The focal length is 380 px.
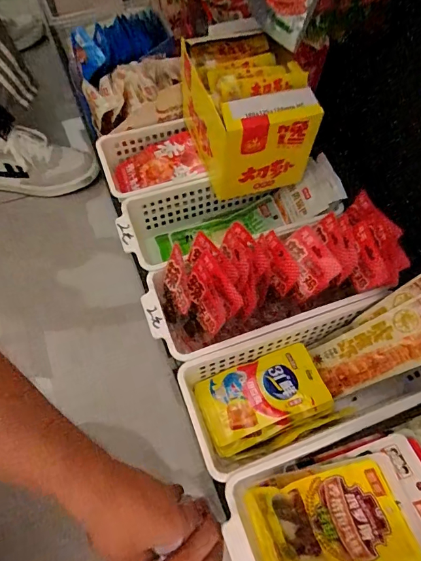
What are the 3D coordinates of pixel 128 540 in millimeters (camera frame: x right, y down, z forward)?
(-63, 200, 296)

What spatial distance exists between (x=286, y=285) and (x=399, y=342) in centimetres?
14.3

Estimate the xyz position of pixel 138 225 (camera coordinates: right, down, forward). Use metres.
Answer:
(-0.108, -0.082, 0.579)

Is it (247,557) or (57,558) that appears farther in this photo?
(57,558)

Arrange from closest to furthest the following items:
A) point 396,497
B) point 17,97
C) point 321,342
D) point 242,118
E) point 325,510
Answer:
point 396,497 < point 325,510 < point 242,118 < point 321,342 < point 17,97

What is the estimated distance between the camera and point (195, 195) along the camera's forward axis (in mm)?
576

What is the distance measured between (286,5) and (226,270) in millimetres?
324

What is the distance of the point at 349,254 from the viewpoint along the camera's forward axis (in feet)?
1.500

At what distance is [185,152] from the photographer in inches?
23.57

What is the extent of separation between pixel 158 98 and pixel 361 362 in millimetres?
477

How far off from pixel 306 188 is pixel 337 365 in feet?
0.820

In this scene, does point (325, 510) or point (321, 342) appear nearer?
point (325, 510)

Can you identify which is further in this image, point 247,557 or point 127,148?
point 127,148

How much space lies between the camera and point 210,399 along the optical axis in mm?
464

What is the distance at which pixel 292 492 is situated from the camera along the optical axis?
412mm

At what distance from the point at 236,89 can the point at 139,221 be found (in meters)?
0.228

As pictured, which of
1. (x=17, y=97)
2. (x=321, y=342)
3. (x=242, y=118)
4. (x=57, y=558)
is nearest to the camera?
(x=242, y=118)

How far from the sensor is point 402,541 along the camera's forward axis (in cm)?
34.0

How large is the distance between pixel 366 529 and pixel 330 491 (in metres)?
0.042

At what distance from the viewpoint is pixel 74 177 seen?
2.580 feet

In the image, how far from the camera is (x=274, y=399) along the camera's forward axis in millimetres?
449

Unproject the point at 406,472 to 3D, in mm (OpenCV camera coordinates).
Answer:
(173, 170, 340)

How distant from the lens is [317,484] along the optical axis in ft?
1.282
